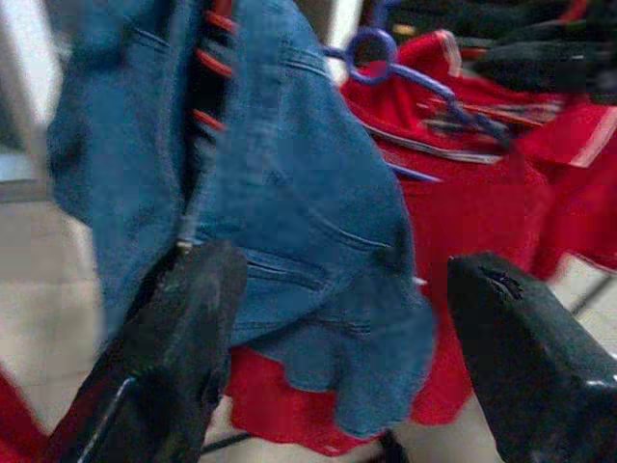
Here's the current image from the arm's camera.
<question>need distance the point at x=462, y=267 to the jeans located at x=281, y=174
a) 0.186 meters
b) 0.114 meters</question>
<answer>a) 0.186 meters</answer>
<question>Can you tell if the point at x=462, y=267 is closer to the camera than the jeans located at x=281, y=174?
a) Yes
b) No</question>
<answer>a) Yes</answer>
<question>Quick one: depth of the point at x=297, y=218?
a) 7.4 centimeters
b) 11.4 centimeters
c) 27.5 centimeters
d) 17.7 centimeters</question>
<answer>c) 27.5 centimeters</answer>
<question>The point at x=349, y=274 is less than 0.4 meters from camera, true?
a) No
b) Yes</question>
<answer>b) Yes</answer>
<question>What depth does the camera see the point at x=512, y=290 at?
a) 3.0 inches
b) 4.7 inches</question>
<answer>a) 3.0 inches</answer>
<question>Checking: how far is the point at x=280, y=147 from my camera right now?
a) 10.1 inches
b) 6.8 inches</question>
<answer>a) 10.1 inches</answer>
